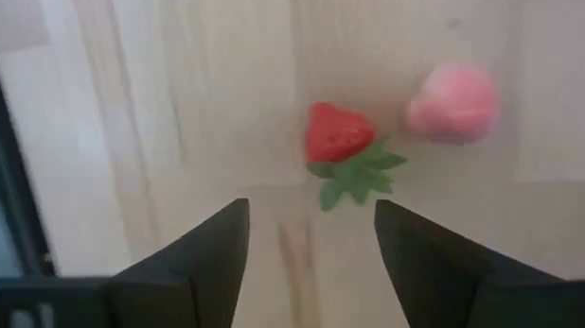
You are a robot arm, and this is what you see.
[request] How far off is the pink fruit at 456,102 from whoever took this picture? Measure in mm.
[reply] Approximately 108 millimetres.
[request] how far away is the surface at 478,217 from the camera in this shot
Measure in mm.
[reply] Approximately 143 millimetres.
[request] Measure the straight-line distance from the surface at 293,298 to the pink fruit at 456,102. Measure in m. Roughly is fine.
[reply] Approximately 0.13 metres.
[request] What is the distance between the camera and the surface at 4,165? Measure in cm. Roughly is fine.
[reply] Approximately 19 centimetres.
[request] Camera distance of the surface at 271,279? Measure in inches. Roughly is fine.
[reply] Approximately 7 inches.
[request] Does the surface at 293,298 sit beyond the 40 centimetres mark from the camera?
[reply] No.
